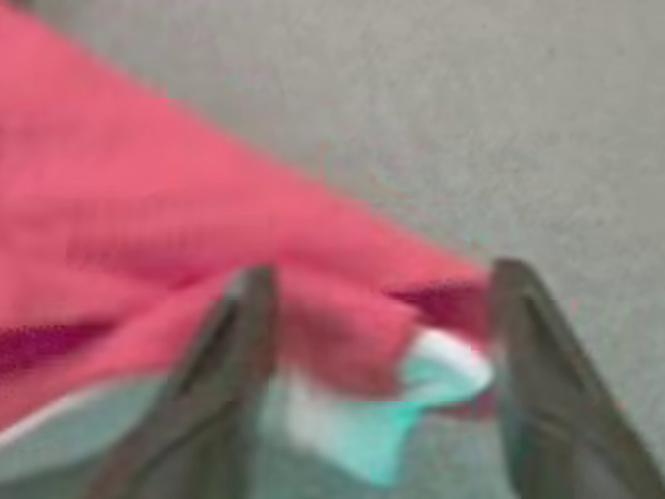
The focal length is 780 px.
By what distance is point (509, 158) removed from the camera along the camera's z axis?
0.220 meters

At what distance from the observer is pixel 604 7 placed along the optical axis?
28.7 centimetres

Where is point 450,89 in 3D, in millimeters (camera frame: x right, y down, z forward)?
(37, -50, 238)

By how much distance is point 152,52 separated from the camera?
23.0cm

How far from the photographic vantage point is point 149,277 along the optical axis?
134 millimetres

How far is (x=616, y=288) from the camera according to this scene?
195 mm

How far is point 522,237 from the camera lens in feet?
0.661

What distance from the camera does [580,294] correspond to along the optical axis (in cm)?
19.2

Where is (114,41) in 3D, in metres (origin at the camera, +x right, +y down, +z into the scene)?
(-0.064, -0.062, 0.231)

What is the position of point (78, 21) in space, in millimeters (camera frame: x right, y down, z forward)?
(-76, -69, 235)

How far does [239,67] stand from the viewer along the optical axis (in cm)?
23.1

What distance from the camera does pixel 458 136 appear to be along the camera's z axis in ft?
0.732
